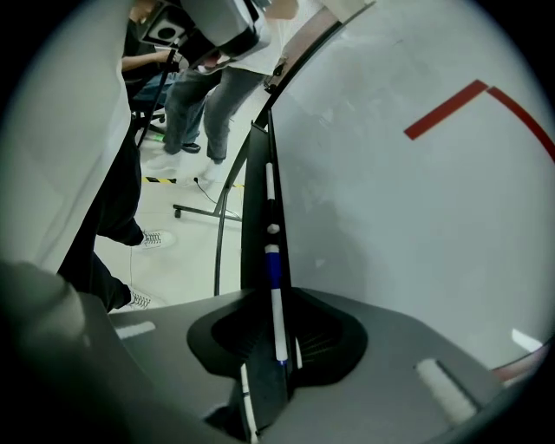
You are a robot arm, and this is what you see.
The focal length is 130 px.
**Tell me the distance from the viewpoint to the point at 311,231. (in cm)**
~11.1 centimetres

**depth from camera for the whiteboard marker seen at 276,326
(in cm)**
~10.3 centimetres

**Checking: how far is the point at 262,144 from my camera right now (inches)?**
~8.3 inches

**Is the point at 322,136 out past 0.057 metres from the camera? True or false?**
True

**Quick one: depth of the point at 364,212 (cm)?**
~7.5 centimetres

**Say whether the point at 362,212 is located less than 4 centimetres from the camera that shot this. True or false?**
False

